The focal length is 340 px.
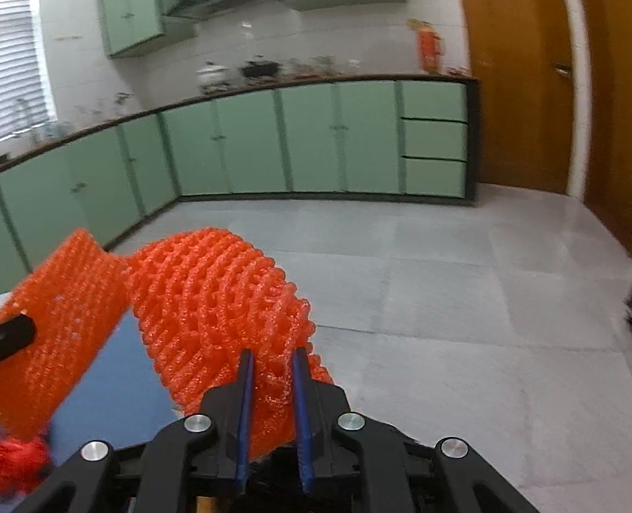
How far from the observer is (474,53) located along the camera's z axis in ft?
5.975

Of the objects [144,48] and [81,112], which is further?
[144,48]

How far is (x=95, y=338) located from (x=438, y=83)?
191.1 centimetres

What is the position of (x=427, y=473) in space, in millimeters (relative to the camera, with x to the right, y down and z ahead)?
(28, 49, 63)

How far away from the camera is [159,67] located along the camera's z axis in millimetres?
2441

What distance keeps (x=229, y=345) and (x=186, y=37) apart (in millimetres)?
2956

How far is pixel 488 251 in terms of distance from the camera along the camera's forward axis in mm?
1447

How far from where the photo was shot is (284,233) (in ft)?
5.816

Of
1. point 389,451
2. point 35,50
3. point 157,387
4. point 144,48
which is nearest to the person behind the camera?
point 389,451

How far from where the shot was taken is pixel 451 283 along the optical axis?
4.139 ft

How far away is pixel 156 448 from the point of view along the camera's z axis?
2.35 inches

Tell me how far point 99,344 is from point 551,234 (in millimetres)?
2008

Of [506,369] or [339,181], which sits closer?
[506,369]

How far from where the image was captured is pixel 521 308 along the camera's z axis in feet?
3.556

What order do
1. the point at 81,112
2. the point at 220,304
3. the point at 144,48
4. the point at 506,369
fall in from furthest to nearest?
the point at 144,48, the point at 81,112, the point at 506,369, the point at 220,304

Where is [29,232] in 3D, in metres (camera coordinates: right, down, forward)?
(-1.409, -0.144, 1.235)

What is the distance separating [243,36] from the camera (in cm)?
216.4

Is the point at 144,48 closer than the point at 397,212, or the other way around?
the point at 397,212

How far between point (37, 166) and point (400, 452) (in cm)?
189.4

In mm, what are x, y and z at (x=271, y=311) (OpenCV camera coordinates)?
(-17, 21, 125)

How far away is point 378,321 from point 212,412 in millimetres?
1078

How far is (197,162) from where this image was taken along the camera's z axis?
2.249 m

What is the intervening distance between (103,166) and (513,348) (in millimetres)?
2203
